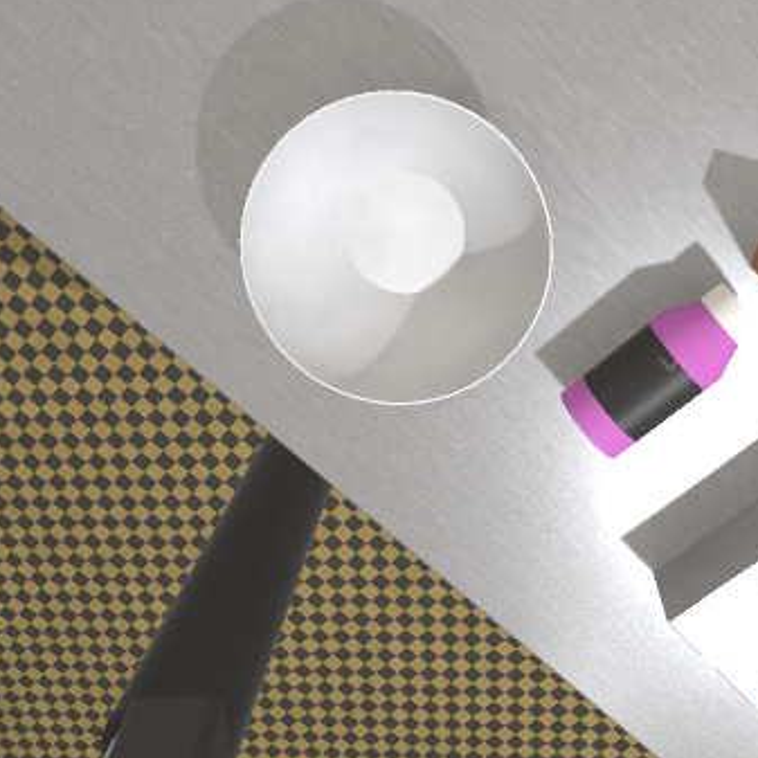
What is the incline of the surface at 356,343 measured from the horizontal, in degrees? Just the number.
52
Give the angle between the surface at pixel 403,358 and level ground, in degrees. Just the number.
54
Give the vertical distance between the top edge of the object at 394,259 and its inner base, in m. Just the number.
0.055
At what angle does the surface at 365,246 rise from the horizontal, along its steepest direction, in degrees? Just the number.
0
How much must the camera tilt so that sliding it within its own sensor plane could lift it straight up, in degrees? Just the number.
69
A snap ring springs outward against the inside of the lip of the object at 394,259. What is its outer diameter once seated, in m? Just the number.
0.140
